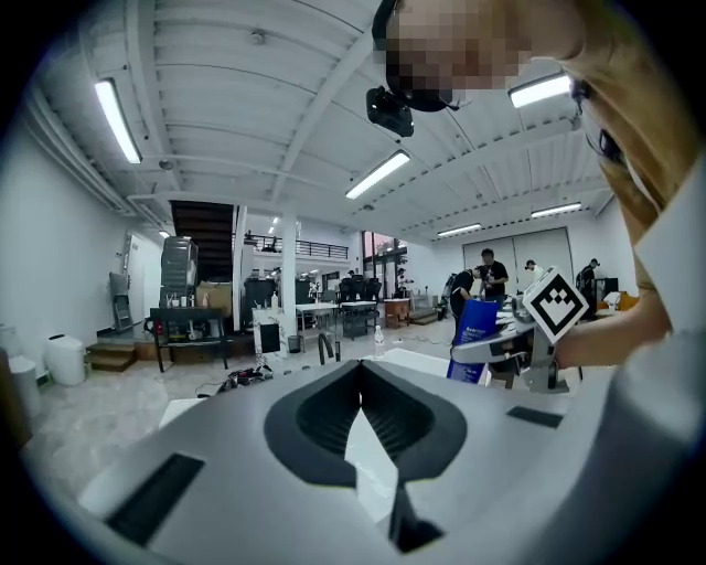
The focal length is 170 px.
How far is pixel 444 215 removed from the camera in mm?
3709

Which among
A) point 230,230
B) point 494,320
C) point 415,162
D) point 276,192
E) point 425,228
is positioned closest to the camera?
point 494,320

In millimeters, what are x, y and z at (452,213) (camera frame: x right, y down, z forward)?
(2366, -1620, 3569)

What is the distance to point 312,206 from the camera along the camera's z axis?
10.778ft

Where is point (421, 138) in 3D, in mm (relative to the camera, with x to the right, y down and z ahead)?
(822, -1753, 1615)

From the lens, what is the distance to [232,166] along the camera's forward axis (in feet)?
6.031

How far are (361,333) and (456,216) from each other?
366.8cm

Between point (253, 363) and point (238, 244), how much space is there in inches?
85.22

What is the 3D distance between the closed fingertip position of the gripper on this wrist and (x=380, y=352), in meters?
1.151

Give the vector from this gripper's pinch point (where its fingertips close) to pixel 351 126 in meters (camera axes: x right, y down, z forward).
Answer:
(-0.054, -1.792, 1.380)

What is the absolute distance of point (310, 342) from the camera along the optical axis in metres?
3.166

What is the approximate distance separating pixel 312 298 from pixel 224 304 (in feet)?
5.256

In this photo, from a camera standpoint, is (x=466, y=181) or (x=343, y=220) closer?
(x=466, y=181)

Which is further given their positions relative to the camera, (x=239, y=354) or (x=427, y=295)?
(x=427, y=295)

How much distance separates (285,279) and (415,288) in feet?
12.534

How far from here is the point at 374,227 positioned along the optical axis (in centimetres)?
417.6

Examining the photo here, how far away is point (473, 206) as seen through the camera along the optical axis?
315.0 centimetres

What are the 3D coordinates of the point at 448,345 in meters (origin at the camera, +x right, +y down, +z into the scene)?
(1.699, 1.208, 2.709)

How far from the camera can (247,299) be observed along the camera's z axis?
2.681 m

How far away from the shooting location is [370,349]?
9.299 ft

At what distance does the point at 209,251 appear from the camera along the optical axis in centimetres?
312.6

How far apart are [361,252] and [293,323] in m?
3.289

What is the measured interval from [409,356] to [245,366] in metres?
2.243

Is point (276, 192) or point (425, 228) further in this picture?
point (425, 228)

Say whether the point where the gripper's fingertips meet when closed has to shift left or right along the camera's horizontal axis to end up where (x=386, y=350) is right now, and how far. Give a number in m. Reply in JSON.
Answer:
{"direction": "right", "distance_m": 0.530}

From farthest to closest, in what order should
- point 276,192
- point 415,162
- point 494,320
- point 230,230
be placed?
point 230,230
point 276,192
point 415,162
point 494,320

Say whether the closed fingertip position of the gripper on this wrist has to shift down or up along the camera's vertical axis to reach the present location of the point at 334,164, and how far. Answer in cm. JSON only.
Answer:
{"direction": "up", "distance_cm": 173.9}
